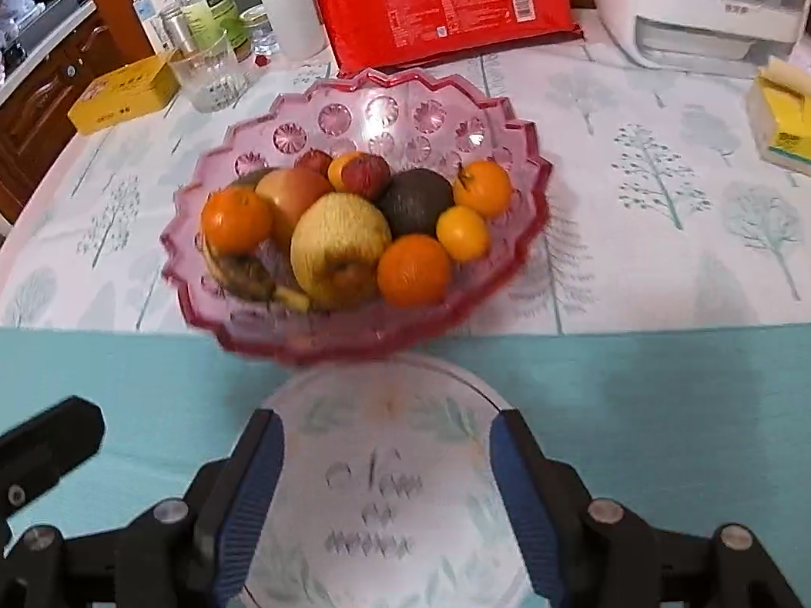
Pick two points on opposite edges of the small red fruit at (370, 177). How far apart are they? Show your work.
True size ≈ 3.2 cm
Endpoints: (344, 166), (388, 184)
Size in pixels = √((388 − 344)² + (184 − 166)²) = 48 px
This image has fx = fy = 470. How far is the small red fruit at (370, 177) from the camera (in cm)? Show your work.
Distance from the camera = focal length × true size / size in pixels = 470 × 3.2 / 48 = 31.3 cm
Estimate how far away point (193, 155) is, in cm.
48.6
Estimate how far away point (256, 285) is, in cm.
29.8
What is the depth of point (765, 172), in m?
0.329
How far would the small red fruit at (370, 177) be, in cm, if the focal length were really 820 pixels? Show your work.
Distance from the camera = focal length × true size / size in pixels = 820 × 3.2 / 48 = 54.7 cm
